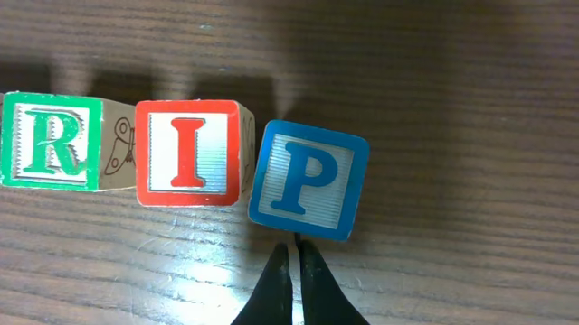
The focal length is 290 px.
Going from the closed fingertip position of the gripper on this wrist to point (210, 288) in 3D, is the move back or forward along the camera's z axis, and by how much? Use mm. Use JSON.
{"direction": "forward", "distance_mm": 20}

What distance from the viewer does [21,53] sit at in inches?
4.50

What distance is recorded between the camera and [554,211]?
0.108 m

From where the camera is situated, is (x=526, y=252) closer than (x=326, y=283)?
No

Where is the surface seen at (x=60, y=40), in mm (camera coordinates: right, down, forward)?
(-89, -47, 114)

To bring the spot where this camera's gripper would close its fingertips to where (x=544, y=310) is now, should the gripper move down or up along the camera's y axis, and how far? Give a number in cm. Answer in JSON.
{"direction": "down", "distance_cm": 2.1}

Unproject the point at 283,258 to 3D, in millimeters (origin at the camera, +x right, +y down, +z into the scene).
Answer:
(-1, 27, 80)

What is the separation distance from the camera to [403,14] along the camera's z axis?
108 millimetres

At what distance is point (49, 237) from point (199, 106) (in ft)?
0.301

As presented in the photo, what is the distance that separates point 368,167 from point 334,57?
0.043 meters

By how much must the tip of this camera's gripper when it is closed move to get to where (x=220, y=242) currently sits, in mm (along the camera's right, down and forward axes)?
(-26, -3, 19)

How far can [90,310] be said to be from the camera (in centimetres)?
11.7

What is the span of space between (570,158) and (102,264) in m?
0.183

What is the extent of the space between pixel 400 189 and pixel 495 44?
6.4 centimetres

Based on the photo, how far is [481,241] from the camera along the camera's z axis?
110 millimetres

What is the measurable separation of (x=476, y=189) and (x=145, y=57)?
0.444ft

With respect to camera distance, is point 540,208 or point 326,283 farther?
point 540,208

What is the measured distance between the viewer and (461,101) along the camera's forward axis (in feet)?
0.355

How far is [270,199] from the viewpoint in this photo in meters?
0.088

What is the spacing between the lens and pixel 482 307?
111 millimetres

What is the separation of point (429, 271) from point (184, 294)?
95 millimetres

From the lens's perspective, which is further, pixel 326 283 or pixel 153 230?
pixel 153 230

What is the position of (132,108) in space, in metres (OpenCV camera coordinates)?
(-0.051, -0.017, 0.097)

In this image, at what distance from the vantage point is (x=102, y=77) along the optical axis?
11.3cm

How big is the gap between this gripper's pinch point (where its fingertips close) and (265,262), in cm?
2.1
